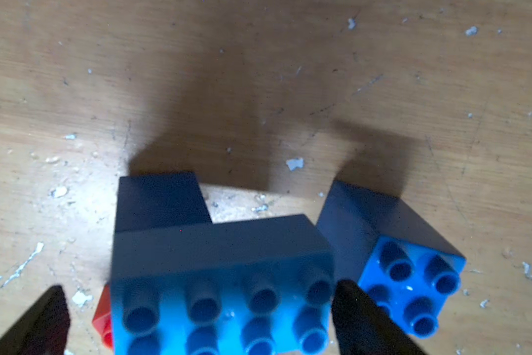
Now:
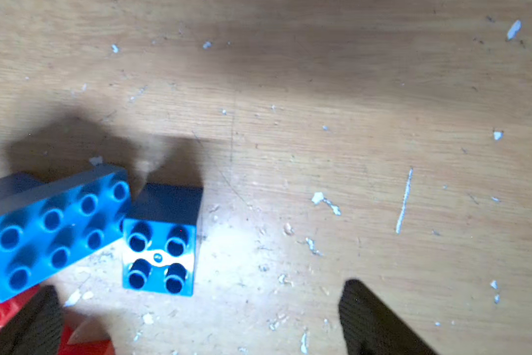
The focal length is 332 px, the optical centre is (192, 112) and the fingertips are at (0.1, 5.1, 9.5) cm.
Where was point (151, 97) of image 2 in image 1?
[383, 90]
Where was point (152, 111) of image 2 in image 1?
[380, 108]
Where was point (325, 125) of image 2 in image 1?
out of view
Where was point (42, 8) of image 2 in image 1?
out of view
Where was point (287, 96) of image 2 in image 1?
out of view
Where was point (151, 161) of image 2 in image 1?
[365, 168]
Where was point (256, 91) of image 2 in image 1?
[515, 93]
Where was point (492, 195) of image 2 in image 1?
out of view
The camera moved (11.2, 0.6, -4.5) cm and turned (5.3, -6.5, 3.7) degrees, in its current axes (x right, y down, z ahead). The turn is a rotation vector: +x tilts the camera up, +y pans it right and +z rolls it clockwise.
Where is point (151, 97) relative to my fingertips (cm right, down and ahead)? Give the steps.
In image 1: (383, 90)
Lens distortion: small
Corrected for the turn = (383, 90) rotated by (-5.3, 6.5, -3.7) degrees = (435, 106)
Parallax in x = 435 - 151 = 284 px
Pixels from centre = 435 - 192 = 243 px
Depth = (focal length · move right - pixels from centre · move ahead) / parallax = (332 · 11.2 - 243 · (-4.5)) / 284 = (3718.4 - (-1093.5)) / 284 = 4811.9 / 284 = 16.9 cm
Right of the camera = (x - centre x) · depth / focal length = (151 - 192) · 16.9 / 332 = -2.1 cm
Down from the camera = (y - centre y) · depth / focal length = (97 - 112) · 16.9 / 332 = -0.8 cm
From the fingertips = (right, down, depth) - fingertips = (-2.1, -0.8, 16.9) - (0.1, 5.1, 9.5) = (-2.2, -5.9, 7.4) cm
Between the fingers? no
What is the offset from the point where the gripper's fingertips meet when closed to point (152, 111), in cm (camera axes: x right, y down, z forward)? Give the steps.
In image 1: (380, 108)
Lens distortion: small
Corrected for the turn = (380, 108) rotated by (-5.3, 6.5, -3.7) degrees = (434, 125)
Parallax in x = 434 - 152 = 282 px
Pixels from centre = 434 - 192 = 242 px
Depth = (focal length · move right - pixels from centre · move ahead) / parallax = (332 · 11.2 - 242 · (-4.5)) / 282 = (3718.4 - (-1089)) / 282 = 4807.4 / 282 = 17.0 cm
Right of the camera = (x - centre x) · depth / focal length = (152 - 192) · 17.0 / 332 = -2.0 cm
Down from the camera = (y - centre y) · depth / focal length = (111 - 112) · 17.0 / 332 = -0.1 cm
From the fingertips = (right, down, depth) - fingertips = (-2.0, -0.1, 17.0) - (0.1, 5.1, 9.5) = (-2.1, -5.2, 7.5) cm
Between the fingers? no
